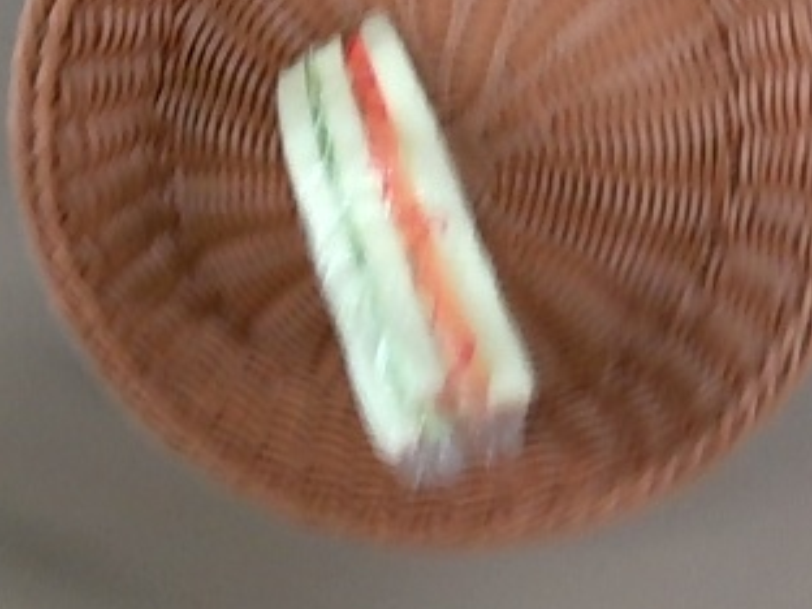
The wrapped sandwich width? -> 5.0 cm
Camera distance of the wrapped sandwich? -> 29.0 cm
